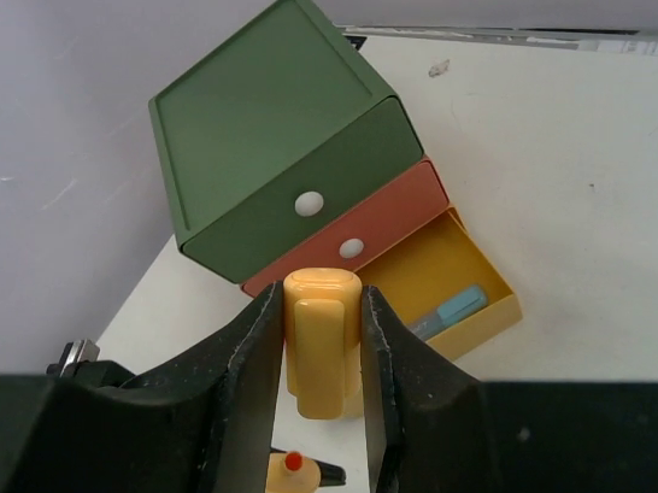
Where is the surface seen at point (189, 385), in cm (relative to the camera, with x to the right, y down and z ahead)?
(-2.2, 2.2, 7.5)

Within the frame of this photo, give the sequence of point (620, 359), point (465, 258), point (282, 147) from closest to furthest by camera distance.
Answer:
1. point (282, 147)
2. point (620, 359)
3. point (465, 258)

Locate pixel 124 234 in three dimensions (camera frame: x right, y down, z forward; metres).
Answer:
(-0.303, -0.018, 0.708)

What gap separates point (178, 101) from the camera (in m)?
0.438

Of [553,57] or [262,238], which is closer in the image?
[262,238]

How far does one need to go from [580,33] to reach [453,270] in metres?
0.343

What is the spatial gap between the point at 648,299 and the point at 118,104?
25.68 inches

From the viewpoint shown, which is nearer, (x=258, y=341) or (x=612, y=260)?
(x=258, y=341)

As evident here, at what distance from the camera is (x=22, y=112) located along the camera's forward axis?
1.863ft

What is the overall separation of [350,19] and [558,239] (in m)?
0.527

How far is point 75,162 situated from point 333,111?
449 millimetres

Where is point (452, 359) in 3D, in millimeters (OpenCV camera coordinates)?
(112, 102, 423)

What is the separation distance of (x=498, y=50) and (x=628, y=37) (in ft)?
0.465

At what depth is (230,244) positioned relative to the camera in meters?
0.349

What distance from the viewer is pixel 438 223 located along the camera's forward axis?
0.495m

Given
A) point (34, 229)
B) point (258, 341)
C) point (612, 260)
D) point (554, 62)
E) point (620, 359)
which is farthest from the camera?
point (34, 229)

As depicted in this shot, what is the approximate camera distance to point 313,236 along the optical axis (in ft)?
1.237

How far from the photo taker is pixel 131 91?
64.8 cm

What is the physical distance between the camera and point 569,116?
48.9cm

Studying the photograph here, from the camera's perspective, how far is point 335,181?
0.343m

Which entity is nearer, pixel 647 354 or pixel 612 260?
pixel 647 354

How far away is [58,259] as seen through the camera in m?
0.653

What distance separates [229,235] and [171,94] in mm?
190
